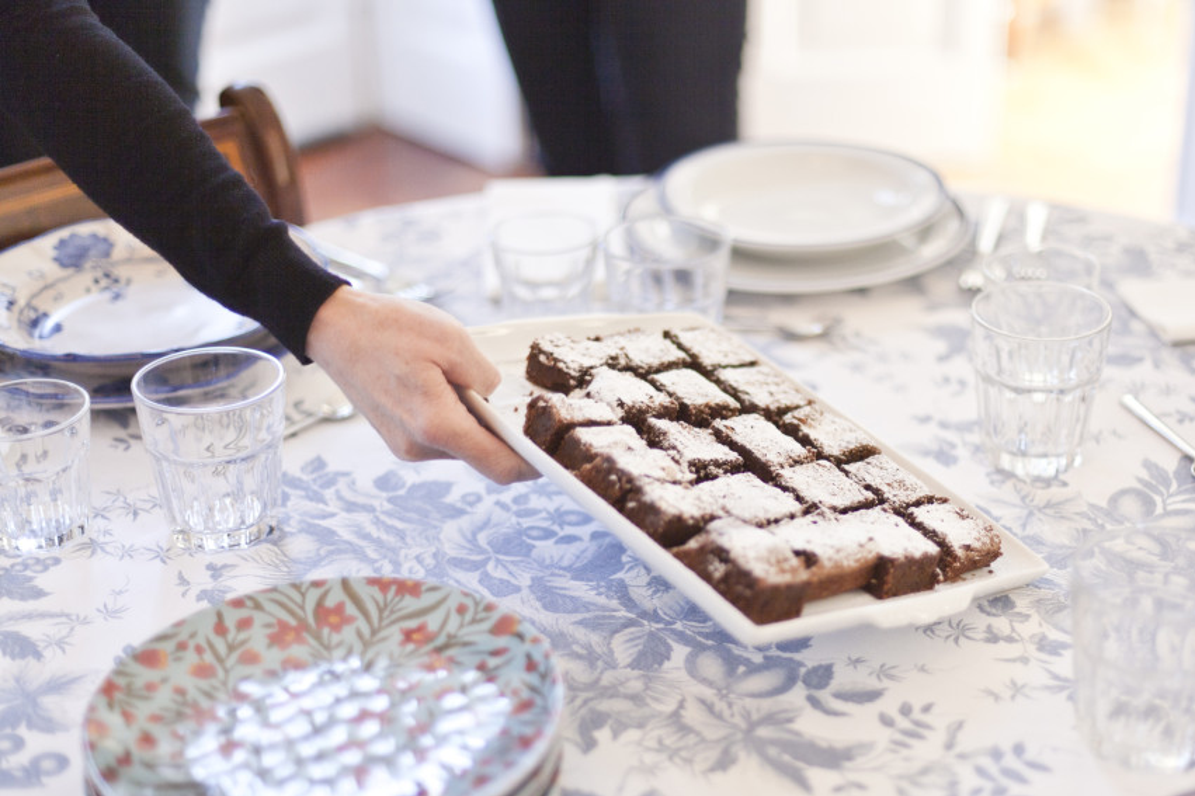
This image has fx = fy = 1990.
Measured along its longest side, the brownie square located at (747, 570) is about 5.9cm.
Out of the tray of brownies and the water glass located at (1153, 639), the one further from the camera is the tray of brownies.
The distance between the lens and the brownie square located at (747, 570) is 92.3cm.
